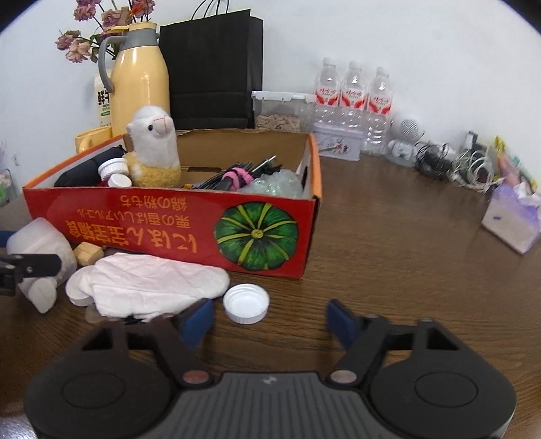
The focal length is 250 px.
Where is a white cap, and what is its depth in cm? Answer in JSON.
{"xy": [246, 303], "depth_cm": 16.3}
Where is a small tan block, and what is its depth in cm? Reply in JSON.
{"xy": [88, 252], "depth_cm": 18.8}
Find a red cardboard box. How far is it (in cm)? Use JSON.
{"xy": [135, 216], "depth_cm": 17.5}
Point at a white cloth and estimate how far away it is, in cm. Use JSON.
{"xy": [152, 284], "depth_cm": 15.7}
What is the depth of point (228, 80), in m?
0.458
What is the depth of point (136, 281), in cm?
15.7
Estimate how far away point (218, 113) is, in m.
0.507
